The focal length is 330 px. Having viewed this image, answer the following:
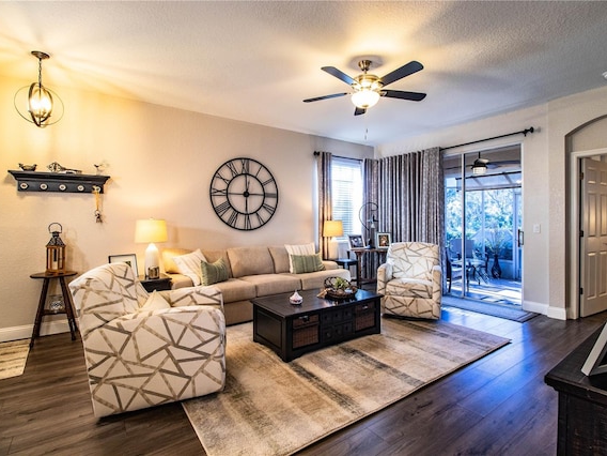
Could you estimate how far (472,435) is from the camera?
1.97 m

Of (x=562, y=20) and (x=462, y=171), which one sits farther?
(x=462, y=171)

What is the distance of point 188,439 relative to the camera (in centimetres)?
199

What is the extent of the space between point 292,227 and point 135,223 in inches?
95.1

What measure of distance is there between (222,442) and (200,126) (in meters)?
4.06

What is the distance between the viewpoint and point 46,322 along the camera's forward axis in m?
3.85

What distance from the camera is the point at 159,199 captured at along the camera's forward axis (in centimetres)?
450

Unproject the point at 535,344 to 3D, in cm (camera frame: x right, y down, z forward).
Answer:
(241, 120, 337)

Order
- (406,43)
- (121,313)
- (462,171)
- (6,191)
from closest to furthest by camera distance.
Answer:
(121,313) → (406,43) → (6,191) → (462,171)

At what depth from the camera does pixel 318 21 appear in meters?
2.57

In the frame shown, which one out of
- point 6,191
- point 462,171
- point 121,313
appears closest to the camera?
point 121,313

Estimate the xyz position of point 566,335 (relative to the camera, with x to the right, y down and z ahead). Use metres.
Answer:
(2.94, 1.20, 3.62)

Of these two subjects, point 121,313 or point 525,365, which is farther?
point 525,365

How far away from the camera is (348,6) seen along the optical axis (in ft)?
7.84

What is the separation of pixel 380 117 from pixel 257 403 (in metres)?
4.17

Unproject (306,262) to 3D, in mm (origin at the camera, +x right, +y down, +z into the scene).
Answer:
(45, 527, 5012)

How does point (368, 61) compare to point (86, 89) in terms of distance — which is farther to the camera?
point (86, 89)

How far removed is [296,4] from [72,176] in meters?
3.21

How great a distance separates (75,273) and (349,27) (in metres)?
3.71

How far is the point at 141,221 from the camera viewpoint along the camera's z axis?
3.97 metres

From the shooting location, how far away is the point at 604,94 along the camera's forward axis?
12.6ft

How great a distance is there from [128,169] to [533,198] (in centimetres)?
546

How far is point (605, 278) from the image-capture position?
4.57 m
